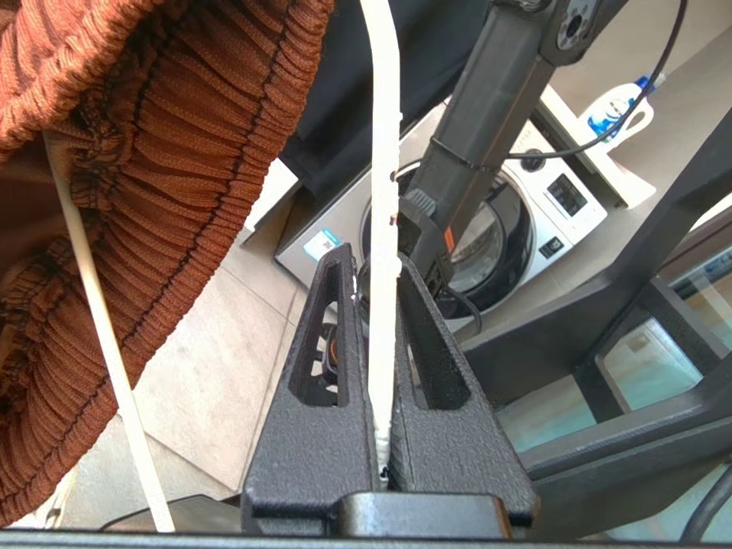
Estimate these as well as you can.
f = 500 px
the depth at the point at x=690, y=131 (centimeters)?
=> 169 cm
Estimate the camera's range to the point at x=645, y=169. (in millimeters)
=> 1668 mm
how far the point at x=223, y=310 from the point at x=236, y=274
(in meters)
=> 0.18 m
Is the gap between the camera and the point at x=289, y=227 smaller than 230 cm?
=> Yep
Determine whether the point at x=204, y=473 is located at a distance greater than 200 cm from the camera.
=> Nope
